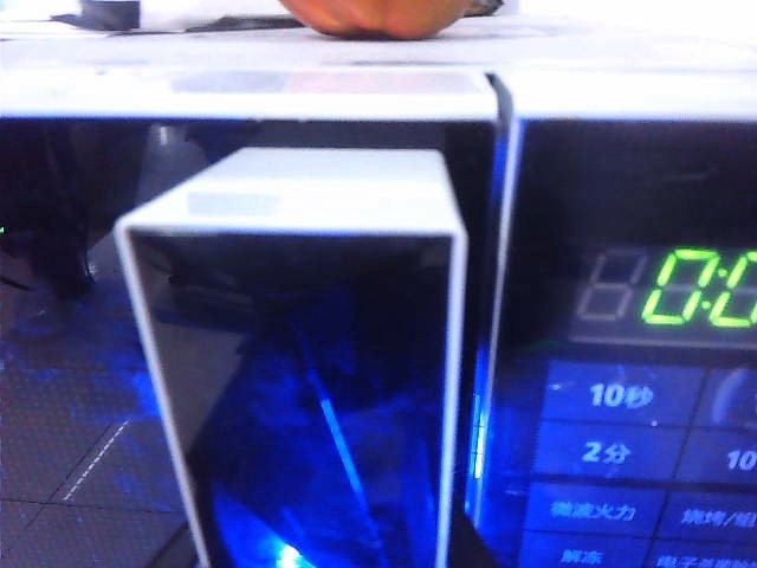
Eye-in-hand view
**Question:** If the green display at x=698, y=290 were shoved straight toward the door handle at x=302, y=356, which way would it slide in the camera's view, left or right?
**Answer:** left

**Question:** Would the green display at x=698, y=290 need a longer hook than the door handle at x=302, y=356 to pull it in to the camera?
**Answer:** yes

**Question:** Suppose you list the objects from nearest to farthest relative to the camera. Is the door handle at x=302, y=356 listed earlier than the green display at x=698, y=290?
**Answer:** yes

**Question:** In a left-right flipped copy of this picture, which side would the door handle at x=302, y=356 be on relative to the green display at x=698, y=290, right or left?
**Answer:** right

